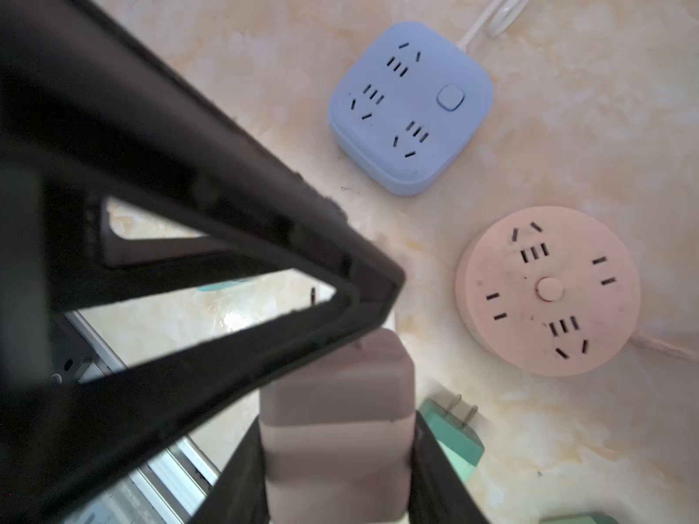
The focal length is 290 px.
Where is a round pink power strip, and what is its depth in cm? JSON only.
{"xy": [545, 284], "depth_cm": 18.6}
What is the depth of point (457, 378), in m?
0.22
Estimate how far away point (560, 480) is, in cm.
20.0
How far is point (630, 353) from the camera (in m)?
0.20
